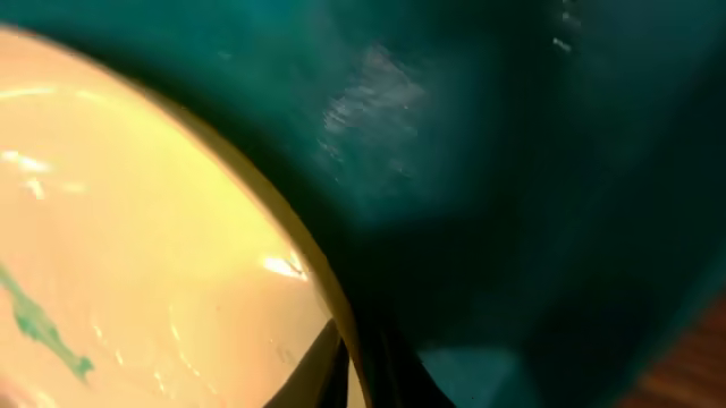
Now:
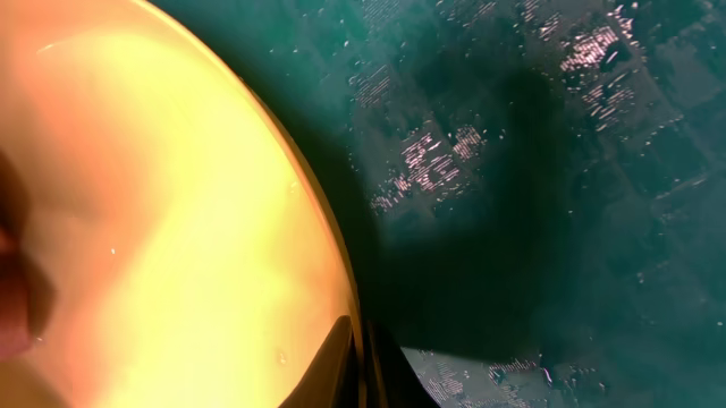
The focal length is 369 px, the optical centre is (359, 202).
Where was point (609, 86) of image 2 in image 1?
out of view
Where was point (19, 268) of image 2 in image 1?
out of view
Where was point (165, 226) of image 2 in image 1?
out of view
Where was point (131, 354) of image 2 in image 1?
out of view
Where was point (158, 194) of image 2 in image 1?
out of view
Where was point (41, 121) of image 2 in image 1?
out of view
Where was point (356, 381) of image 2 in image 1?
on the gripper
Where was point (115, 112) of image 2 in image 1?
out of view
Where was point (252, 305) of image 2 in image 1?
out of view
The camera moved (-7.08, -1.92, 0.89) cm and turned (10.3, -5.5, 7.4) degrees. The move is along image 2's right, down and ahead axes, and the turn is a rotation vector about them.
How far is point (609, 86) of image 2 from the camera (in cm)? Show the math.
Same point in image 1: out of view, so can't triangulate
Estimated depth ~ 7.4 cm
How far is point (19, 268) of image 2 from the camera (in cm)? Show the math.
Same point in image 1: out of view, so can't triangulate
Estimated depth ~ 14.2 cm
